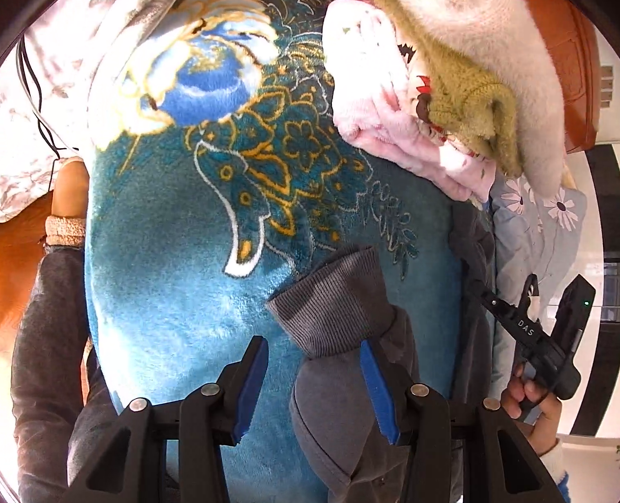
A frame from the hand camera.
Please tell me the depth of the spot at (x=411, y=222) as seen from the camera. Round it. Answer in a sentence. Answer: The spot at (x=411, y=222) has a depth from the camera of 0.26m.
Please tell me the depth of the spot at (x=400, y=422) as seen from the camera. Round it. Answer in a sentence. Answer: The spot at (x=400, y=422) has a depth from the camera of 0.06m.
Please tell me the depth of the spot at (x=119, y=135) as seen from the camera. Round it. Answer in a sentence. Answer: The spot at (x=119, y=135) has a depth from the camera of 0.11m.
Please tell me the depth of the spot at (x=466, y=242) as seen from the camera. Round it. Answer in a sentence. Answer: The spot at (x=466, y=242) has a depth from the camera of 0.30m.
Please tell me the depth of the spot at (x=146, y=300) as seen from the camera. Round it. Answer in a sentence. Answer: The spot at (x=146, y=300) has a depth from the camera of 0.11m.
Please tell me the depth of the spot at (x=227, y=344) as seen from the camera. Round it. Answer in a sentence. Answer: The spot at (x=227, y=344) has a depth from the camera of 0.14m.
